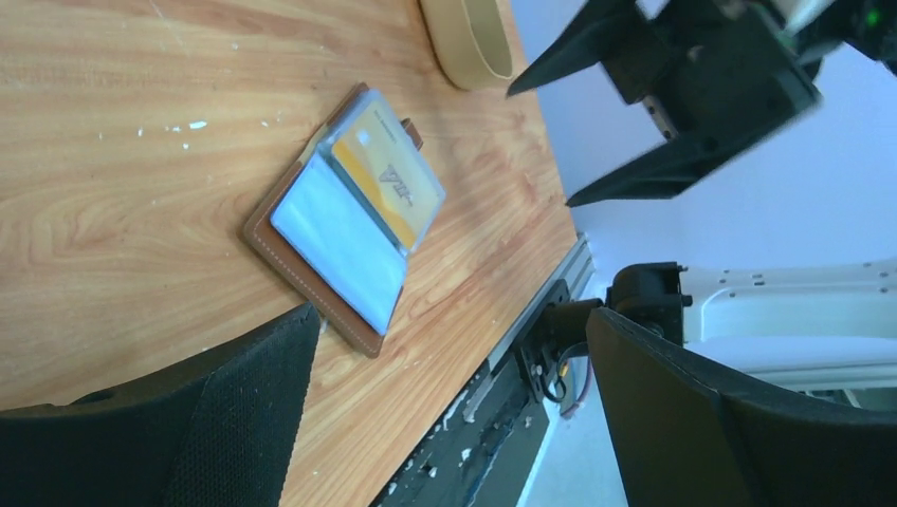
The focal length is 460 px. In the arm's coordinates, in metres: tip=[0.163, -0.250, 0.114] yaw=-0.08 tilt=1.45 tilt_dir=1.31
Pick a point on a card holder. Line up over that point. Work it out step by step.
Card holder: pixel (262, 237)
Going straight down, the gripper lands at: (246, 356)
Offset right in the picture ≈ -0.013 m, after correcting for the viewing angle (in raw pixels, the point is right of the landing spot)
Offset up in the picture ≈ 0.052 m
Picture right, in the arm's axes = (cos(yaw), sin(yaw)) = (cos(-0.08), sin(-0.08)) = (0.997, -0.080)
Picture up, in the arm's axes = (-sin(yaw), cos(yaw)) = (0.080, 0.997)
Move = offset right * picture right + offset up * picture up = -0.013 * (0.997, -0.080) + 0.052 * (0.080, 0.997) = (-0.009, 0.053) m
Goal = tip + move = (0.163, -0.250) + (-0.009, 0.053) = (0.154, -0.197) m
Length of the move = sqrt((-0.009)^2 + 0.053^2) = 0.054 m
Lined up before moving (within 0.02 m)? 0.054 >= 0.02, so no
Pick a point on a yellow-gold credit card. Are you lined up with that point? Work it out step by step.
Yellow-gold credit card: pixel (374, 153)
Going straight down, the gripper lands at: (246, 356)
Offset right in the picture ≈ 0.039 m
Offset up in the picture ≈ 0.136 m
Picture right, in the arm's axes = (cos(yaw), sin(yaw)) = (cos(-0.08), sin(-0.08)) = (0.997, -0.080)
Picture up, in the arm's axes = (-sin(yaw), cos(yaw)) = (0.080, 0.997)
Move = offset right * picture right + offset up * picture up = 0.039 * (0.997, -0.080) + 0.136 * (0.080, 0.997) = (0.050, 0.132) m
Goal = tip + move = (0.163, -0.250) + (0.050, 0.132) = (0.213, -0.118) m
Length of the move = sqrt(0.050^2 + 0.132^2) = 0.141 m
Lined up (within 0.02 m)? 0.141 >= 0.02, so no
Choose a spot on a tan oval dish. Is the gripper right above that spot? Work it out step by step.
Tan oval dish: pixel (469, 37)
Going straight down, the gripper lands at: (246, 356)
Offset right in the picture ≈ 0.106 m
Offset up in the picture ≈ 0.303 m
Picture right, in the arm's axes = (cos(yaw), sin(yaw)) = (cos(-0.08), sin(-0.08)) = (0.997, -0.080)
Picture up, in the arm's axes = (-sin(yaw), cos(yaw)) = (0.080, 0.997)
Move = offset right * picture right + offset up * picture up = 0.106 * (0.997, -0.080) + 0.303 * (0.080, 0.997) = (0.130, 0.294) m
Goal = tip + move = (0.163, -0.250) + (0.130, 0.294) = (0.293, 0.044) m
Length of the move = sqrt(0.130^2 + 0.294^2) = 0.321 m
Lined up (within 0.02 m)? 0.321 >= 0.02, so no
